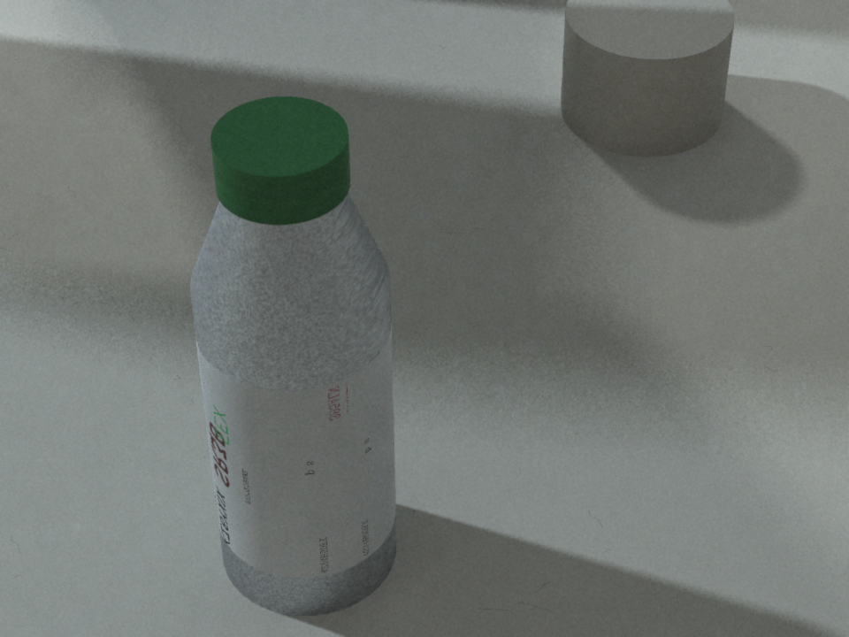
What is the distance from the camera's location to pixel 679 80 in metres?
0.588

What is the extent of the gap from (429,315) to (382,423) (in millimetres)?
119

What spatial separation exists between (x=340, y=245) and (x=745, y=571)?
5.96 inches

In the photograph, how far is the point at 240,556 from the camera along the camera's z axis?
452 mm

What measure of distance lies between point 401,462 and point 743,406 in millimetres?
101

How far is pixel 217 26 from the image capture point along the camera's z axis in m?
0.671

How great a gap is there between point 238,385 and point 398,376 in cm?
12.2

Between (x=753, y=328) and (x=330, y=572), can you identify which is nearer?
(x=330, y=572)

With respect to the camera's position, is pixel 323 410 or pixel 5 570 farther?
pixel 5 570

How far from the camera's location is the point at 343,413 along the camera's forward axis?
41.5 cm

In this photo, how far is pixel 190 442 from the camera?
1.658ft

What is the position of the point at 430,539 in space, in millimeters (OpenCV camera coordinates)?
(2, 59, 477)

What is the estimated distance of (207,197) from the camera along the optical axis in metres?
0.591

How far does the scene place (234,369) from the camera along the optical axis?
40.6 centimetres

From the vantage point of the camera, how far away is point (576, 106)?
2.002 feet

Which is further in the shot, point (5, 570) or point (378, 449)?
point (5, 570)

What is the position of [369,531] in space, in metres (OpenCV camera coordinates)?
(-0.014, 0.053, 0.447)
